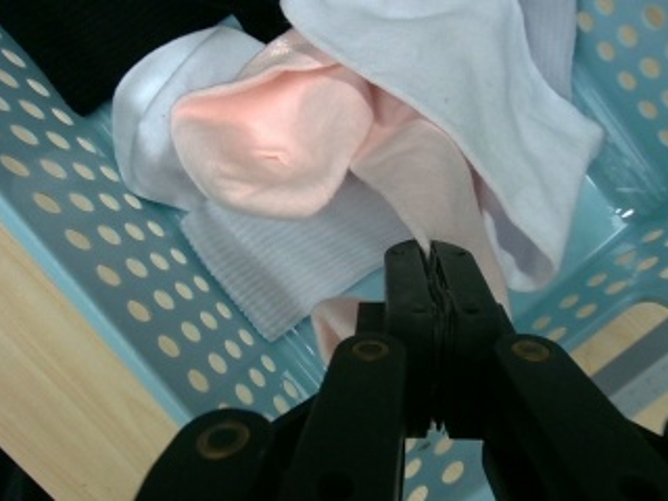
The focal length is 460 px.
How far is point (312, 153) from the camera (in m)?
0.17
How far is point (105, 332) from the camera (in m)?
0.13
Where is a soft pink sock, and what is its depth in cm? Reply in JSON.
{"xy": [268, 130], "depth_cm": 17.3}
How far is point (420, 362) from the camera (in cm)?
8.1
